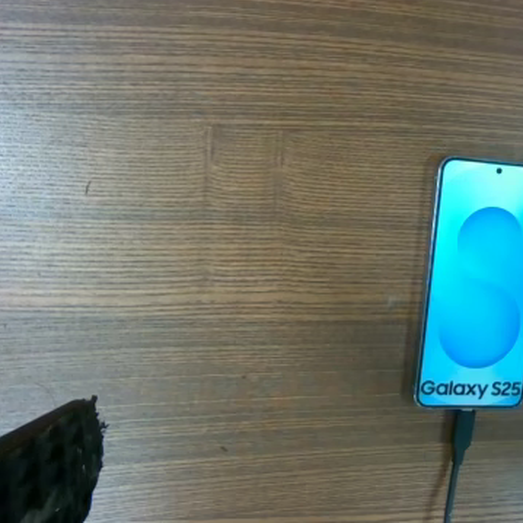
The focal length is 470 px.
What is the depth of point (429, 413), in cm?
28.7
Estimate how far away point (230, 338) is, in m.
0.26
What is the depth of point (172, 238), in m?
0.25
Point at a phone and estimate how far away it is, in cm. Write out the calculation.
Position in the image: (493, 207)
Endpoints: (467, 406), (498, 162)
Size in the image = sqrt((498 - 467)^2 + (406 - 162)^2) = 246 px
Physical size: about 14.3 cm
Depth = focal length * physical size / size in the image = 470 * 14.3 / 246 = 27.3 cm
